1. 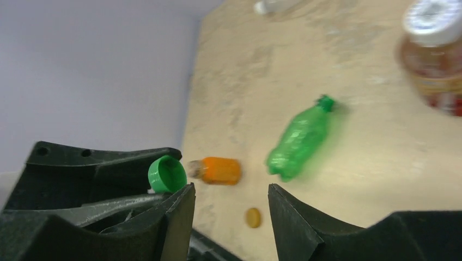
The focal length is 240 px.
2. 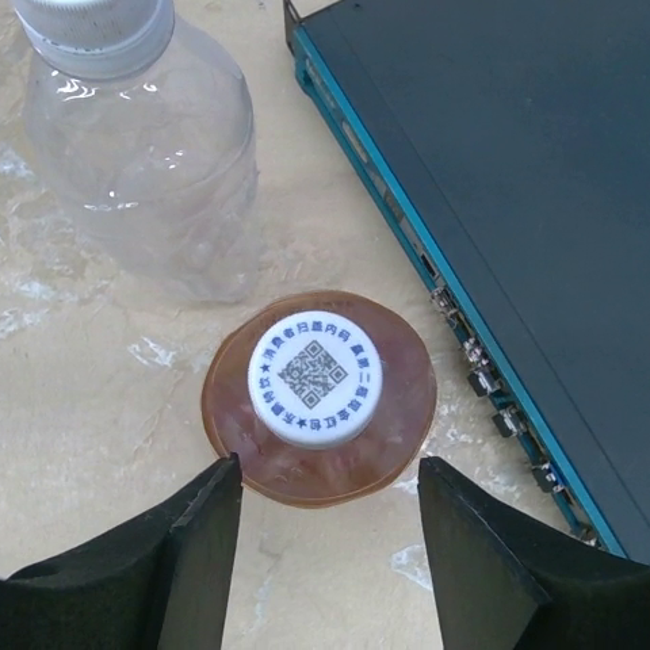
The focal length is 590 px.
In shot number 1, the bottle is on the right.
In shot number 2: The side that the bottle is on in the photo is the left.
